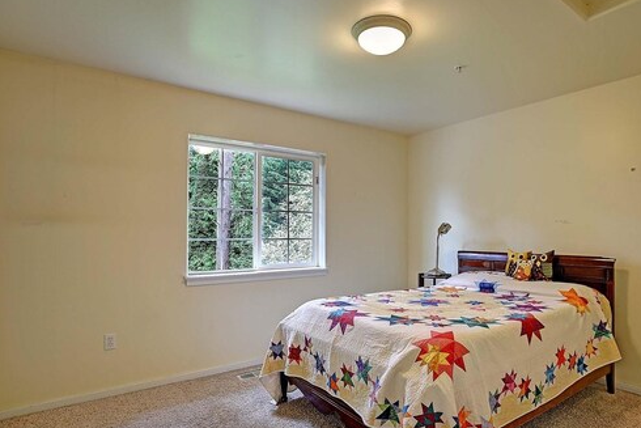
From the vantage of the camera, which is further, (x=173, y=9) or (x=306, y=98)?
(x=306, y=98)

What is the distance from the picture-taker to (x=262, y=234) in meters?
3.69

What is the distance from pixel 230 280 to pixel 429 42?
2.41 m

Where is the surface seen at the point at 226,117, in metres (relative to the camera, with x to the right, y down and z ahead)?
(-0.79, -0.83, 3.48)

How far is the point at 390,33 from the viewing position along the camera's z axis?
85.2 inches

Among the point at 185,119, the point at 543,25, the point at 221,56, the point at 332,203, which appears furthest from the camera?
the point at 332,203

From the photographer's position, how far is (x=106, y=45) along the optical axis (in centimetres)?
259

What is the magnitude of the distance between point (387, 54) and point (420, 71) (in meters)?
0.46

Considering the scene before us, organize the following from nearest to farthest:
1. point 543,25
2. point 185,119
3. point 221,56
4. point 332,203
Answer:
point 543,25 → point 221,56 → point 185,119 → point 332,203

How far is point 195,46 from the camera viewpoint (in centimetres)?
256

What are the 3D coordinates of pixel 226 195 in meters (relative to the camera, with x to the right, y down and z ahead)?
(-0.82, -0.16, 3.57)

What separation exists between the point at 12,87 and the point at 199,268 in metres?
1.73

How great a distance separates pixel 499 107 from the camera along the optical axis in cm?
354

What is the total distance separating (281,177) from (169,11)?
1875 mm

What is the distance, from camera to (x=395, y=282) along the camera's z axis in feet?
14.7

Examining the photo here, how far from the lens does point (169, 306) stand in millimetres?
3151

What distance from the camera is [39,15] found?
2292 millimetres

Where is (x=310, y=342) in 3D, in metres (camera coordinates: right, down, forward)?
(-0.05, 0.79, 2.37)

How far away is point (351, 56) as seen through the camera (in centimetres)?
261

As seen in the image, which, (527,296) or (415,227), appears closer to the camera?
(527,296)

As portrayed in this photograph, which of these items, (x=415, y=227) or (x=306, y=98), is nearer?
(x=306, y=98)

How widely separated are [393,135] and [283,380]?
3.01 metres

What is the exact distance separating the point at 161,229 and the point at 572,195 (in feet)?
11.0
